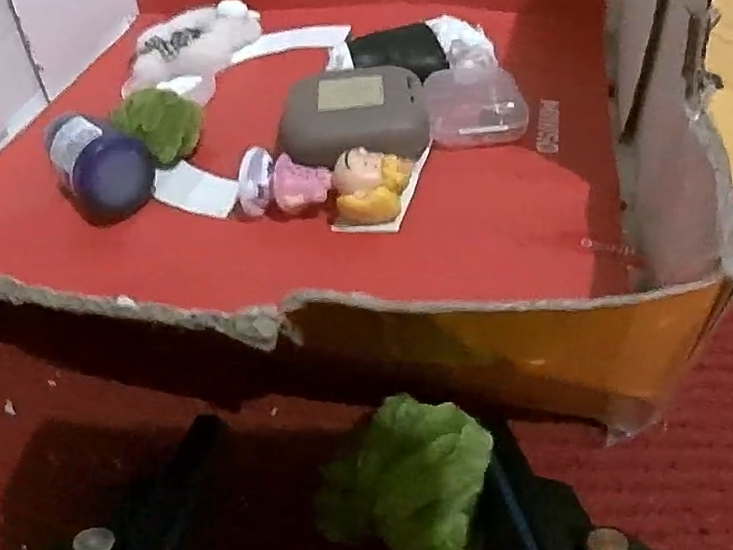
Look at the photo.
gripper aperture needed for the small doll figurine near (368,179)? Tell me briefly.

Somewhere near 19 mm.

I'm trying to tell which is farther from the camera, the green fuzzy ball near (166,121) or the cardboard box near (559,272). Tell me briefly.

The green fuzzy ball is more distant.

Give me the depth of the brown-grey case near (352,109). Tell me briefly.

The camera is 177 mm from the brown-grey case near (352,109).

